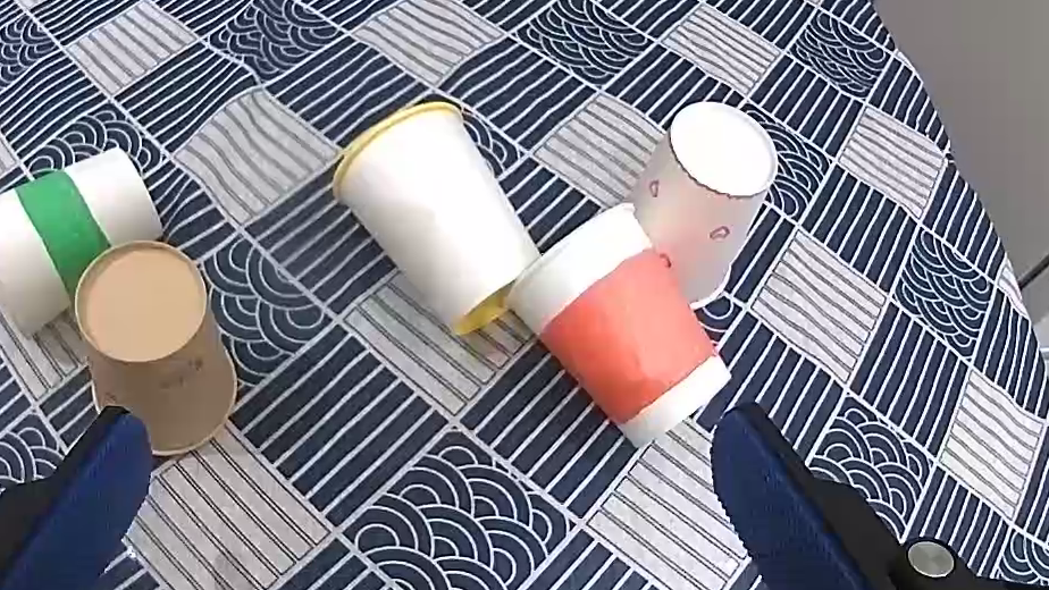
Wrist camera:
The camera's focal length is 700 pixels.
1. To bring the red-banded cup located at (621, 342) toward the yellow-rimmed cup located at (435, 218), should the gripper drag it leftward in the image?
Options: no | yes
yes
2. Tap the red-banded cup located at (621, 342) on its left side, camera view. Does the red-banded cup located at (621, 342) end up farther or closer, relative to the yellow-rimmed cup located at (435, 218)?
Options: farther | closer
farther
3. Suppose the image is mirrored top-to-bottom; is the yellow-rimmed cup located at (435, 218) then positioned lower in it than the red-banded cup located at (621, 342)?
Options: yes | no
yes
